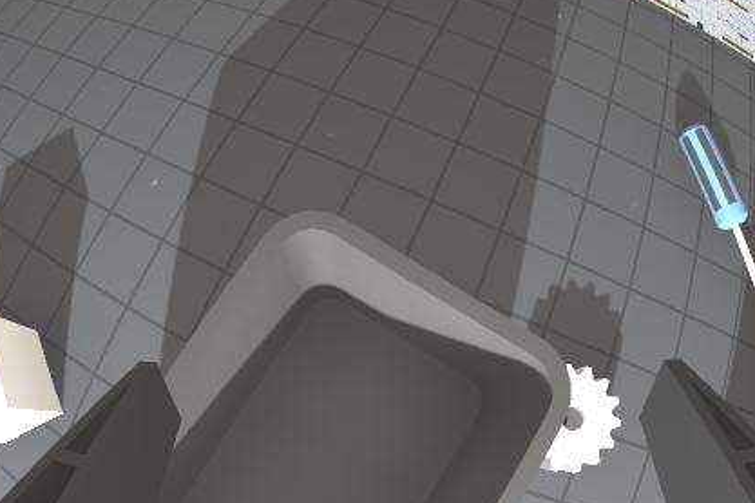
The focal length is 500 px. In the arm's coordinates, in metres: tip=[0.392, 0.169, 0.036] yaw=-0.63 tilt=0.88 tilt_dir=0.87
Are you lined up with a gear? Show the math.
Gear: pixel (583, 424)
Spot straight below the gripper: (383, 408)
Gap right in the image: about 0.079 m
Gap up in the image: about -0.009 m
Image right, in the arm's axes = (cos(yaw), sin(yaw)) = (cos(-0.63), sin(-0.63)) = (0.808, -0.589)
Image up, in the arm's axes = (-sin(yaw), cos(yaw)) = (0.589, 0.808)
Move = gap right * image right + gap up * image up = 0.079 * (0.808, -0.589) + (-0.009) * (0.589, 0.808) = (0.059, -0.054) m
New position = tip + move = (0.392, 0.169) + (0.059, -0.054) = (0.451, 0.115) m
Length of the move = sqrt(0.059^2 + (-0.054)^2) = 0.080 m
Lined up (within 0.02 m)? 0.080 >= 0.02, so no
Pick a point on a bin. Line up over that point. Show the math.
Bin: pixel (350, 413)
Spot straight below the gripper: (383, 408)
Gap right in the image: about -0.013 m
Gap up in the image: about -0.002 m
Image right, in the arm's axes = (cos(yaw), sin(yaw)) = (cos(-0.63), sin(-0.63)) = (0.808, -0.589)
Image up, in the arm's axes = (-sin(yaw), cos(yaw)) = (0.589, 0.808)
Move = gap right * image right + gap up * image up = -0.013 * (0.808, -0.589) + (-0.002) * (0.589, 0.808) = (-0.012, 0.006) m
New position = tip + move = (0.392, 0.169) + (-0.012, 0.006) = (0.380, 0.175) m
Length of the move = sqrt((-0.012)^2 + 0.006^2) = 0.013 m
Lined up to begin with (within 0.02 m)? 0.013 < 0.02, so yes
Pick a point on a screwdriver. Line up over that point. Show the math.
Screwdriver: pixel (721, 196)
Spot straight below the gripper: (383, 408)
Gap right in the image: about 0.176 m
Gap up in the image: about 0.097 m
Image right, in the arm's axes = (cos(yaw), sin(yaw)) = (cos(-0.63), sin(-0.63)) = (0.808, -0.589)
Image up, in the arm's axes = (-sin(yaw), cos(yaw)) = (0.589, 0.808)
Move = gap right * image right + gap up * image up = 0.176 * (0.808, -0.589) + 0.097 * (0.589, 0.808) = (0.199, -0.025) m
New position = tip + move = (0.392, 0.169) + (0.199, -0.025) = (0.591, 0.144) m
Length of the move = sqrt(0.199^2 + (-0.025)^2) = 0.201 m
Lined up to begin with (within 0.02 m)? 0.201 >= 0.02, so no
